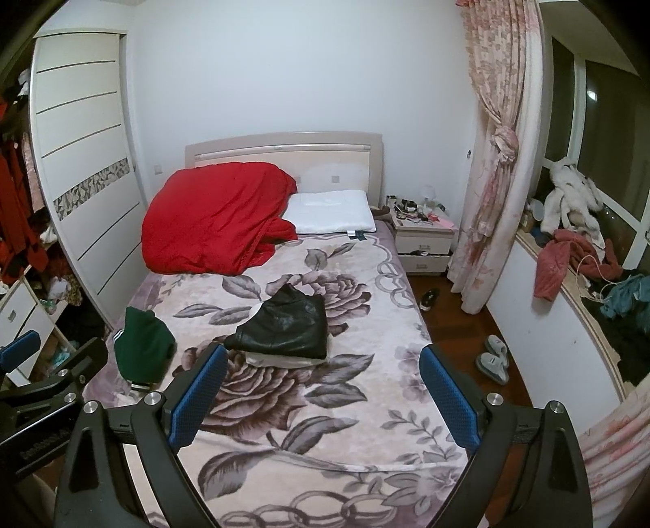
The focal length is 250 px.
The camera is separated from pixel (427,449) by 20 inches.
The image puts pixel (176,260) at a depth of 41 inches.
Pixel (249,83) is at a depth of 41 inches.
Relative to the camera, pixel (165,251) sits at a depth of 41 inches.
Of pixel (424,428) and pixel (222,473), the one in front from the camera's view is pixel (222,473).
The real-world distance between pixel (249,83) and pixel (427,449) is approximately 70 inches.
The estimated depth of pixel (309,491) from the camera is 17 inches.
